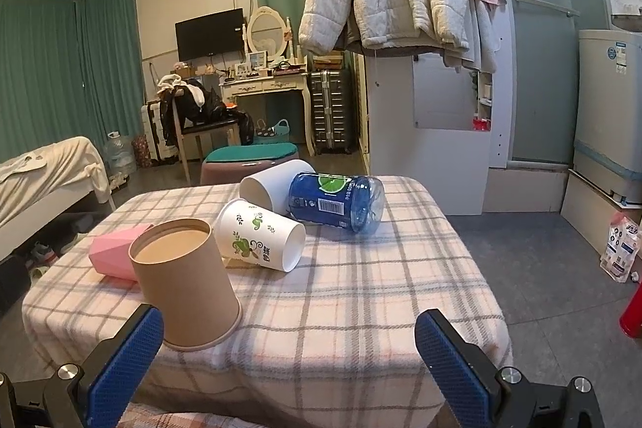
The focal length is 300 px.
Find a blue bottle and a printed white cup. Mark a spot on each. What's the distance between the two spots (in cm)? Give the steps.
Blue bottle: at (333, 200), depth ≈ 35.7 cm
Printed white cup: at (251, 233), depth ≈ 30.7 cm
Gap in the image plane ≈ 9.8 cm
Depth gap = 35.7 − 30.7 = 5.0 cm
Total distance = √(gap in the image plane² + depth gap²) = √(9.8² + 5.0²) = 11.0 cm
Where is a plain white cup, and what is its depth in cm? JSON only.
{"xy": [265, 189], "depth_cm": 39.0}
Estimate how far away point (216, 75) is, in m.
2.655
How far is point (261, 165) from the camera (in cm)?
89.2
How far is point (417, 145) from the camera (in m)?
1.268
